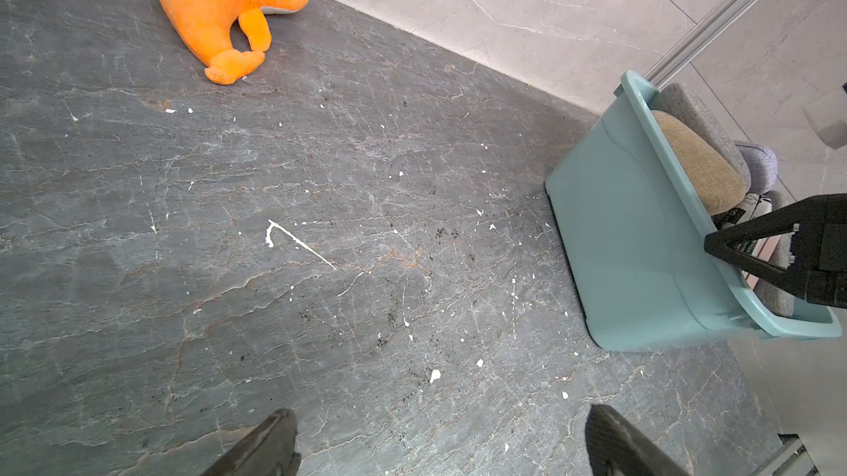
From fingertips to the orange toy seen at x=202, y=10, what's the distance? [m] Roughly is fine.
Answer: 0.40
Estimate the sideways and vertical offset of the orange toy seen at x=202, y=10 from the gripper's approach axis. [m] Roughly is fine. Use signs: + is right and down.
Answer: -0.23, -0.15
